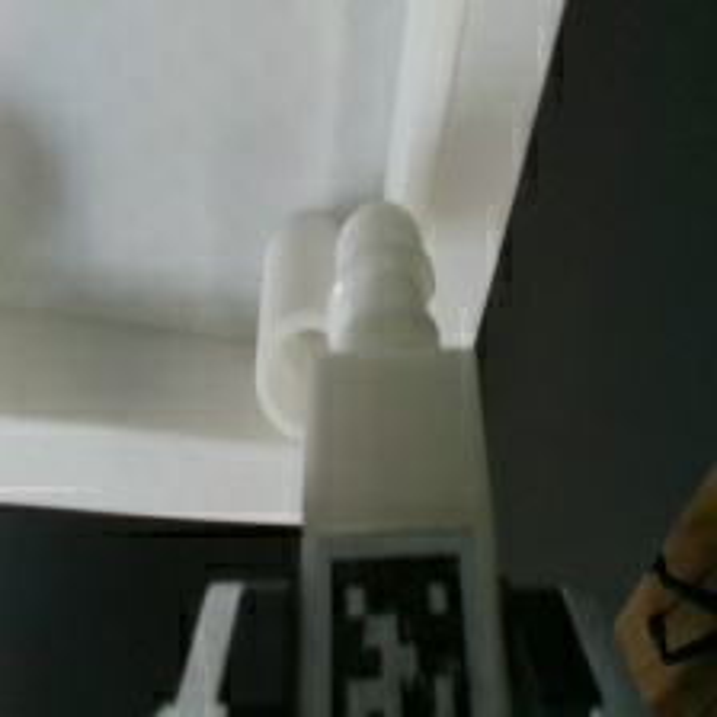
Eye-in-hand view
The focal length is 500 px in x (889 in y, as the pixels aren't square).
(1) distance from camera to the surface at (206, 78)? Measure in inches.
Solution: 5.4in.
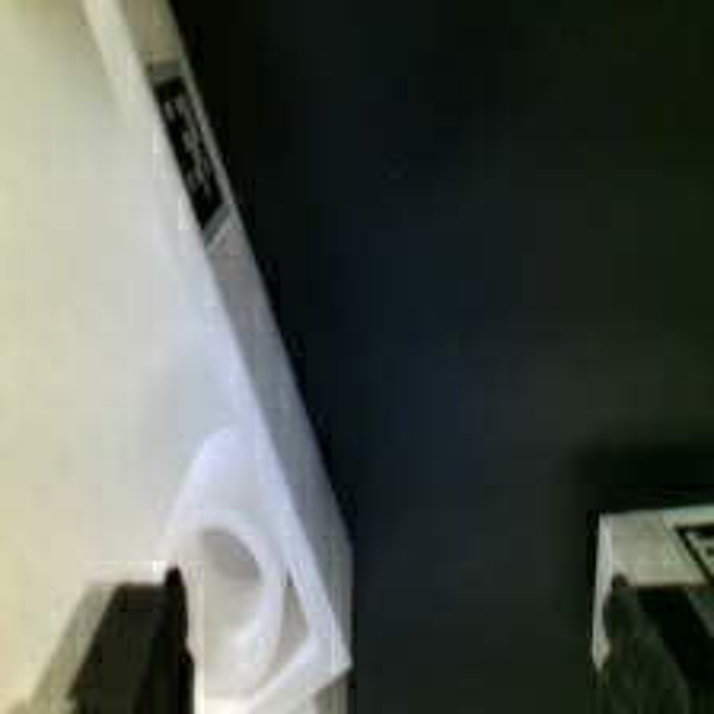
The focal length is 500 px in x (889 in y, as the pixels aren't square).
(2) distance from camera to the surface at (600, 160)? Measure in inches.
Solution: 5.4in.
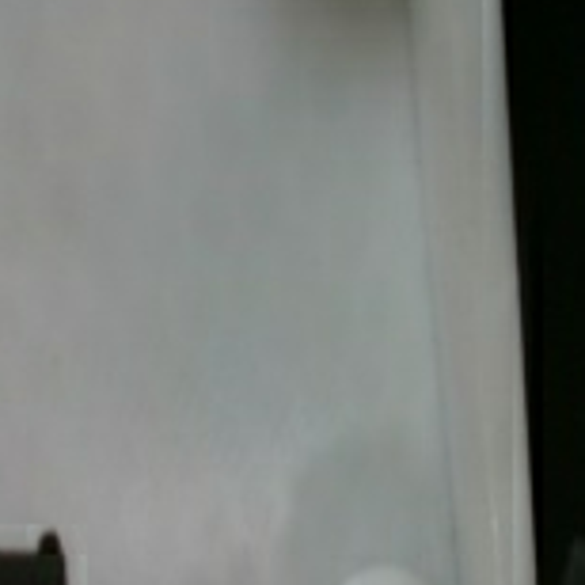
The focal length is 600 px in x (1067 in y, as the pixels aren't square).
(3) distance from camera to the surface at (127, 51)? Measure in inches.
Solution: 4.2in.
